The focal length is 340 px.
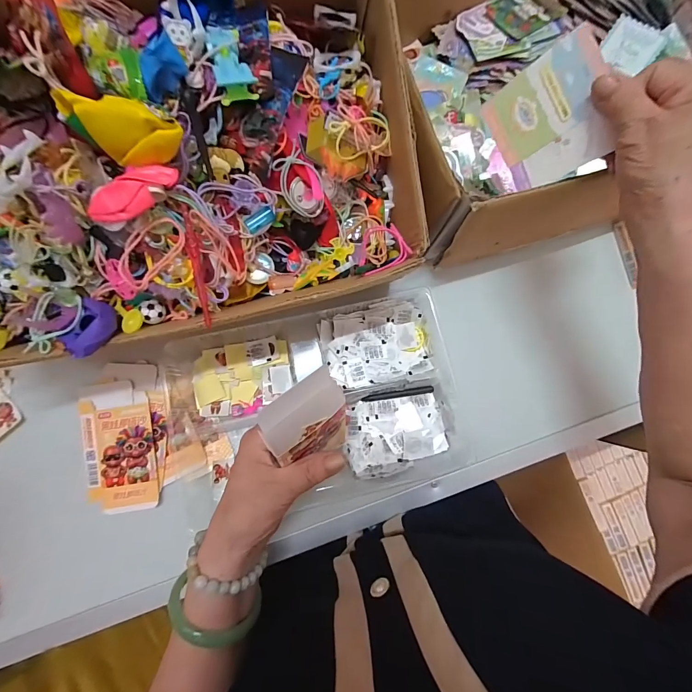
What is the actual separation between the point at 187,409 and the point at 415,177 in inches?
14.02

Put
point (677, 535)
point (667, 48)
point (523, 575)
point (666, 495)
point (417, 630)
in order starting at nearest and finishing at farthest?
point (417, 630) < point (677, 535) < point (666, 495) < point (523, 575) < point (667, 48)

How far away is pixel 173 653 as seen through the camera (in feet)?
0.93

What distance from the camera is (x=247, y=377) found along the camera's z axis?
41.5 centimetres

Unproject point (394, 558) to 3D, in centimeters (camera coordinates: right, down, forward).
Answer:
(4.4, 19.3, 31.1)

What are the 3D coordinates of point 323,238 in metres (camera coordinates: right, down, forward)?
(-0.023, -0.110, 0.348)

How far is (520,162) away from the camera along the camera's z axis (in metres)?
0.32

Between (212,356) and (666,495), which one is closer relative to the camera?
(666,495)

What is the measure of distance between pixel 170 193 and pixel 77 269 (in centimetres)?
10.3

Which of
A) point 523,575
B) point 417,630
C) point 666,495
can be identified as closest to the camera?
point 417,630

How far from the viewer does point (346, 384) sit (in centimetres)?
40.1

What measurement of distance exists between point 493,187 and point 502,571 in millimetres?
443

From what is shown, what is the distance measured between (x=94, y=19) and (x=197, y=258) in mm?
188

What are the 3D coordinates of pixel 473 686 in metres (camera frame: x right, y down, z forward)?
(0.072, 0.194, 0.195)

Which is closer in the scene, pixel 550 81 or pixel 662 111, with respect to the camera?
pixel 662 111

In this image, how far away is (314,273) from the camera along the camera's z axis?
1.100 ft

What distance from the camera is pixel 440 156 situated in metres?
0.32

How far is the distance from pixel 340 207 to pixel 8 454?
0.48 metres

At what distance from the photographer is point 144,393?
1.339 ft

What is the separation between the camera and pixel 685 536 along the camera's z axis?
26.3cm

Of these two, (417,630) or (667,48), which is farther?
(667,48)

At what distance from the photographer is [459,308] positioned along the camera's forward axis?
48.3 cm

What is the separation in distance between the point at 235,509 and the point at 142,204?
236 millimetres
